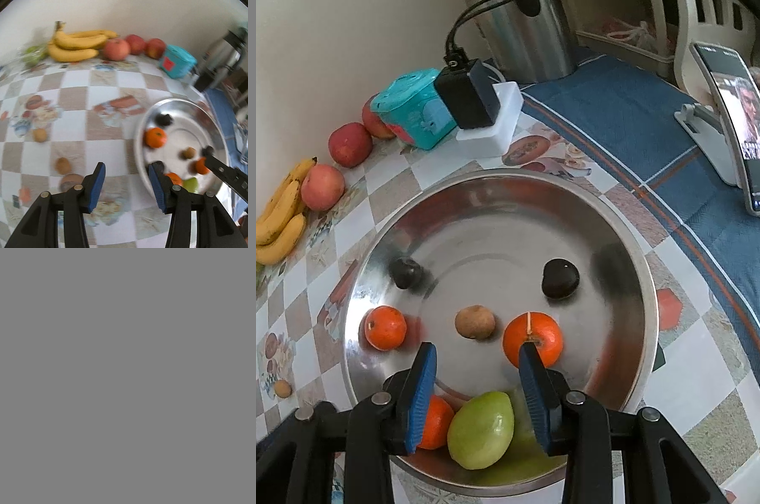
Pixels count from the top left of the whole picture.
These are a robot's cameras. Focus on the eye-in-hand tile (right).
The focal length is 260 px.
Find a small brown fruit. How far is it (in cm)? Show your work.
Position in the image: (474, 322)
Edges: (454, 324), (496, 322)
Size in pixels = sqrt((496 - 454)^2 + (324 - 322)^2) = 42 px
Physical size: about 2.9 cm
Depth = focal length * physical size / size in pixels = 260 * 2.9 / 42 = 18.0 cm
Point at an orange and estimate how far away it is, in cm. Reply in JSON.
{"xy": [435, 421], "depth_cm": 14.9}
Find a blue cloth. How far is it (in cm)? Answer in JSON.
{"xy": [624, 115], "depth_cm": 20.4}
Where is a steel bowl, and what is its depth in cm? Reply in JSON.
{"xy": [624, 246], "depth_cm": 13.7}
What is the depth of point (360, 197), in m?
0.315
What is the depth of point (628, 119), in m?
0.200
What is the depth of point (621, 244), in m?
0.138
